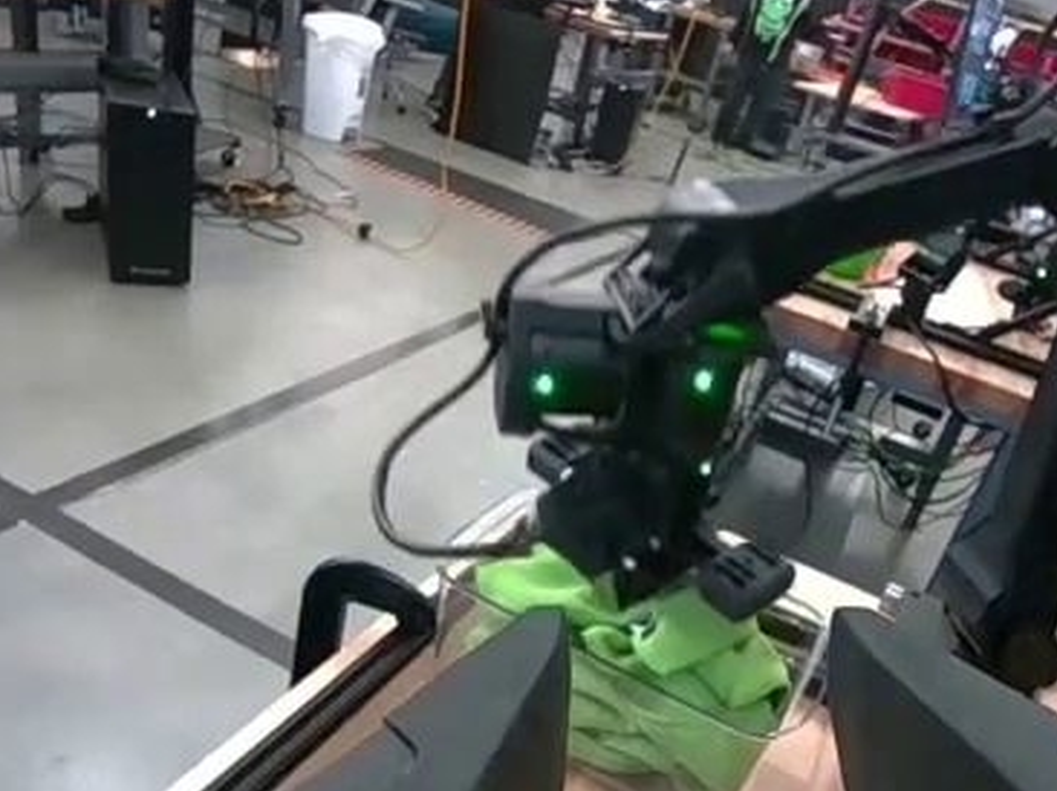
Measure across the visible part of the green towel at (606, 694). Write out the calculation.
Physical size ~ 11.0 cm
Endpoints: (581, 761), (642, 605)
Apparent size = sqrt((642 - 581)**2 + (761 - 605)**2) = 168 px
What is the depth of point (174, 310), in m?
2.940
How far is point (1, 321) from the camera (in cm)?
260.3
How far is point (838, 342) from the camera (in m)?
1.656
